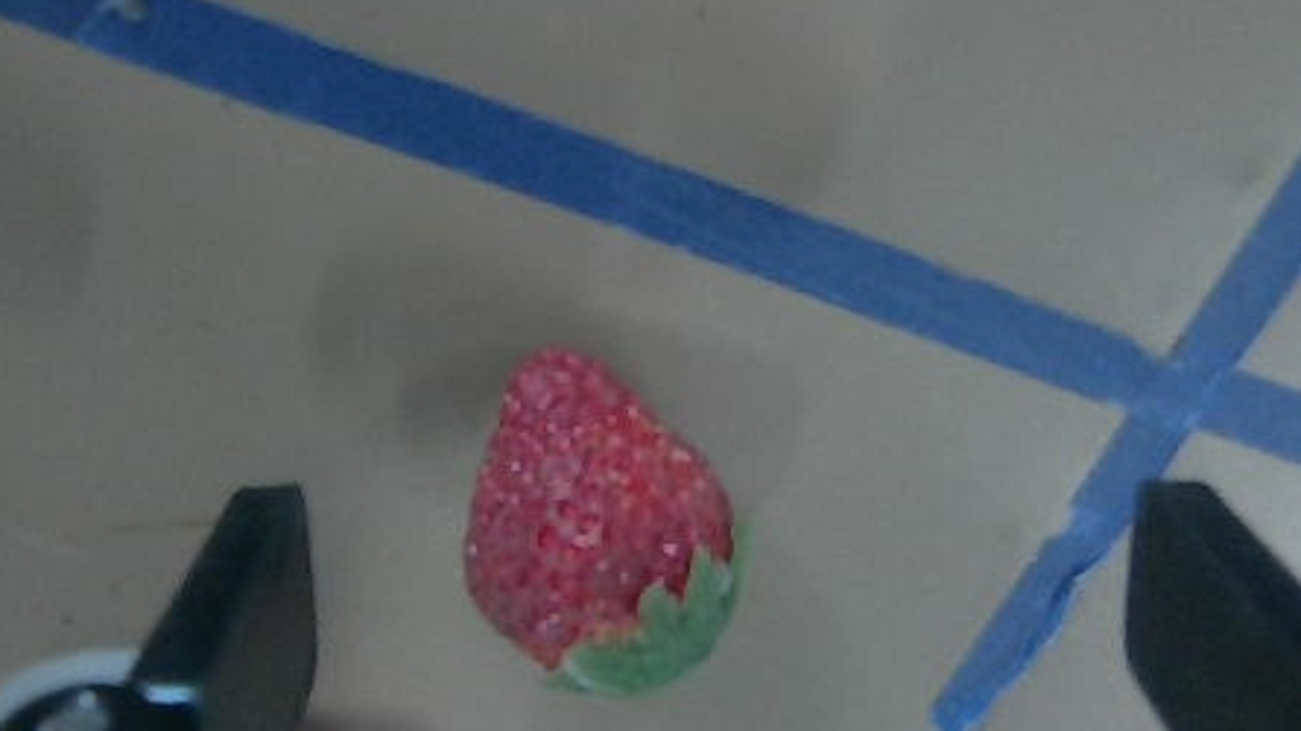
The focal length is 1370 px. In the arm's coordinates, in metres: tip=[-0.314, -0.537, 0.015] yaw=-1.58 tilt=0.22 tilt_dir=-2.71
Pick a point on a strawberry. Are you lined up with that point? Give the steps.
Strawberry: pixel (597, 548)
Where the gripper would land: (714, 526)
Gap right in the image ≈ -0.014 m
Gap up in the image ≈ 0.006 m
Image right, in the arm's axes = (cos(yaw), sin(yaw)) = (cos(-1.58), sin(-1.58)) = (-0.009, -1.000)
Image up, in the arm's axes = (-sin(yaw), cos(yaw)) = (1.000, -0.009)
Move = gap right × image right + gap up × image up = -0.014 × (-0.009, -1.000) + 0.006 × (1.000, -0.009) = (0.006, 0.014) m
Goal = tip + move = (-0.314, -0.537) + (0.006, 0.014) = (-0.308, -0.523) m
Distance to move = √(0.006² + 0.014²) = 0.015 m
Lined up (within 0.02 m)? 0.015 < 0.02, so yes
